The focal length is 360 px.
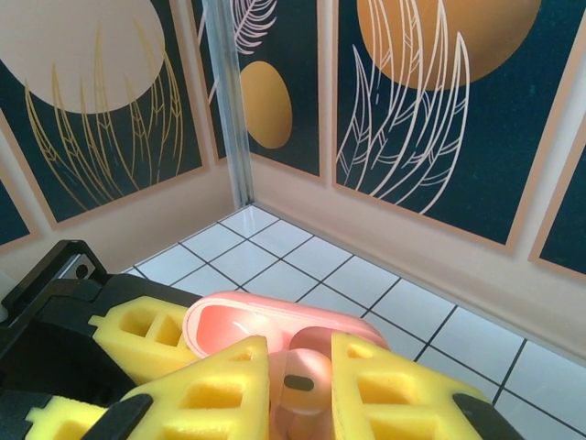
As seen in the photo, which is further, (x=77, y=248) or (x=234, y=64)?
(x=234, y=64)

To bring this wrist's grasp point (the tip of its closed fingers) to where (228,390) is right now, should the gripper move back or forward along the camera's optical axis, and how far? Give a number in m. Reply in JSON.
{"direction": "back", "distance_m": 0.022}

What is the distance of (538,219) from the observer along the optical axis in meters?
0.467

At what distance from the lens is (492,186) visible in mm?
492

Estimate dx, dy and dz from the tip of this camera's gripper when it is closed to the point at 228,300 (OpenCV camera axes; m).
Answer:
(-0.020, -0.013, 0.009)

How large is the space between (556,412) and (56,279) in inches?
21.09

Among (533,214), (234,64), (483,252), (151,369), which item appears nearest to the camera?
(151,369)

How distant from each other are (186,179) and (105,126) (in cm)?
19.9

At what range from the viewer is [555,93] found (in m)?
0.399

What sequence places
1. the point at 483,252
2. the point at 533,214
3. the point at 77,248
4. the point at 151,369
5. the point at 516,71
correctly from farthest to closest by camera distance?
1. the point at 483,252
2. the point at 533,214
3. the point at 516,71
4. the point at 77,248
5. the point at 151,369

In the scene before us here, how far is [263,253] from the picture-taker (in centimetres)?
71.4

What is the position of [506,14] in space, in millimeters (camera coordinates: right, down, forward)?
(239, -234, 399)

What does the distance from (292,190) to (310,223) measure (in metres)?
0.085

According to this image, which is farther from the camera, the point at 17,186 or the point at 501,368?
the point at 17,186

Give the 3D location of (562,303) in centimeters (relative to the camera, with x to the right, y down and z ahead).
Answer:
(36.9, 10.9, 49.0)

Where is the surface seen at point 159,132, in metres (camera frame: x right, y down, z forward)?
(-0.265, -0.182, 0.719)

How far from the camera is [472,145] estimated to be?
48.8cm

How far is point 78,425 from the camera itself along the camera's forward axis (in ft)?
0.310

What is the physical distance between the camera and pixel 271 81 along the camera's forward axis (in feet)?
2.315

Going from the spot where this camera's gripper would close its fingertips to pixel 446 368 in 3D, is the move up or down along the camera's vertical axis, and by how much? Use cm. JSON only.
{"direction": "down", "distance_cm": 15.9}

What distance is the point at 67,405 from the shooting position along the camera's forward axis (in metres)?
0.097

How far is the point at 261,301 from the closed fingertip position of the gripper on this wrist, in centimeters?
2.0

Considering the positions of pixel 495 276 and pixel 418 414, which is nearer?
pixel 418 414

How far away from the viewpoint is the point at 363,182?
25.68 inches

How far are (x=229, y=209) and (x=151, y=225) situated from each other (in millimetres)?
208

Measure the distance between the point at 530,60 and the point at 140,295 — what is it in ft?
1.548
